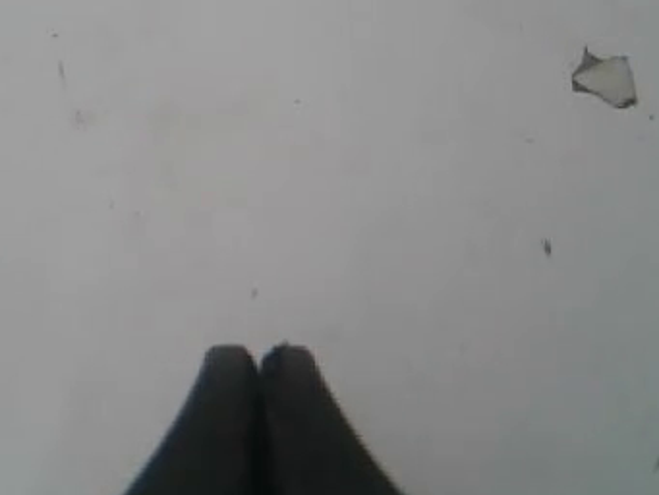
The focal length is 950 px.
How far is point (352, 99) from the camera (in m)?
0.269
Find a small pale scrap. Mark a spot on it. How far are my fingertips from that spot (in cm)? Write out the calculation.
Where the fingertips would meet: pixel (257, 417), depth ≈ 12.0 cm
Small pale scrap: pixel (605, 80), depth ≈ 29.0 cm
Ahead = object depth − fingertip depth = 29.0 − 12.0 = 17.0 cm
Right of the fingertips ≈ 10.8 cm
Down from the fingertips ≈ -5.7 cm
Distance = √(ahead² + right² + down²) = √(17.0² + 10.8² + (-5.7)²) = 20.9 cm
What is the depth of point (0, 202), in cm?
23.1
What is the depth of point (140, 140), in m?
0.248
